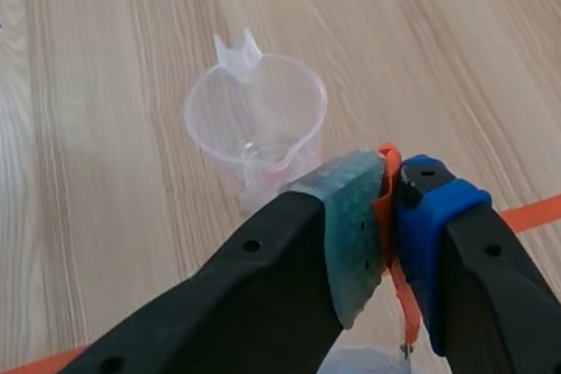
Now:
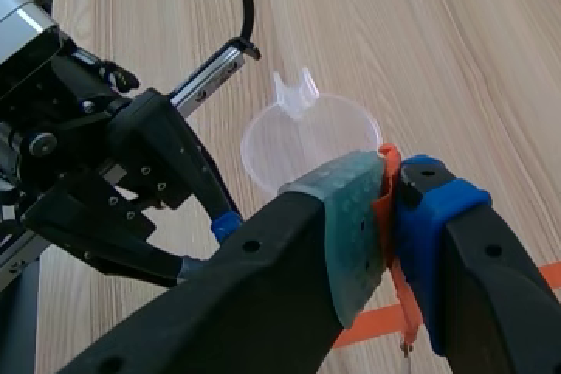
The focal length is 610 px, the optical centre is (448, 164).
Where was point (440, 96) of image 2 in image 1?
[389, 52]
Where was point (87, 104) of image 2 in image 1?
moved
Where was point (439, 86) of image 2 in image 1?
[387, 41]
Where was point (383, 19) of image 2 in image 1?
out of view
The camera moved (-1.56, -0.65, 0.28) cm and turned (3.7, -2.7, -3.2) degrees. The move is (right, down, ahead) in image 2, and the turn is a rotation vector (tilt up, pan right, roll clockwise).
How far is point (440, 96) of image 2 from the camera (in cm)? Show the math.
Same point in image 1: (389, 52)
Lens distortion: small
Corrected for the turn = (389, 52) rotated by (-3.7, 2.7, 3.2) degrees = (423, 90)
Parallax in x = 423 - 440 = -17 px
Pixels from centre = 423 - 448 = -25 px
Depth = (focal length × move right - pixels from centre × move ahead) / parallax = (610 × (-1.56) - (-25) × 0.28) / (-17) = (-951.6 - (-7)) / (-17) = -944.6 / (-17) = 55.6 cm
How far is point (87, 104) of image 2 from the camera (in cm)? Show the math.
Same point in image 1: it moved, so can't triangulate
Depth ≈ 25.8 cm
